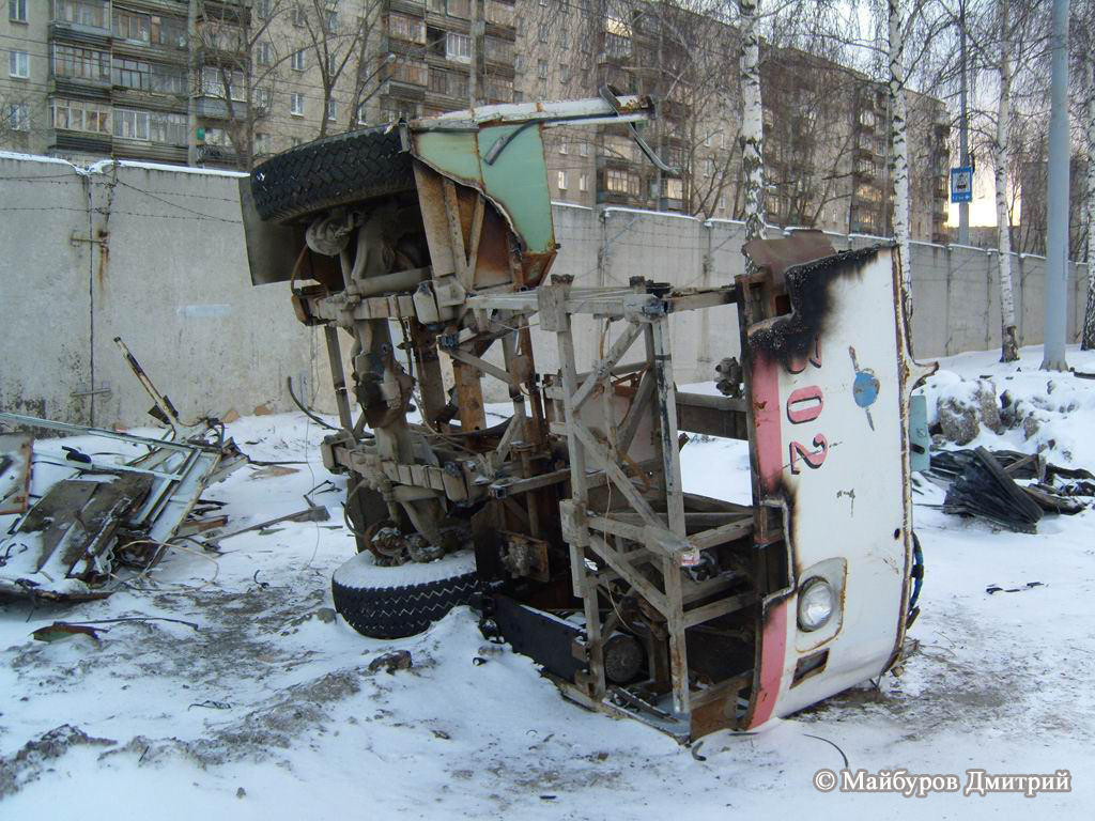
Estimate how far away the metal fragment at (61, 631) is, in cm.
537.0
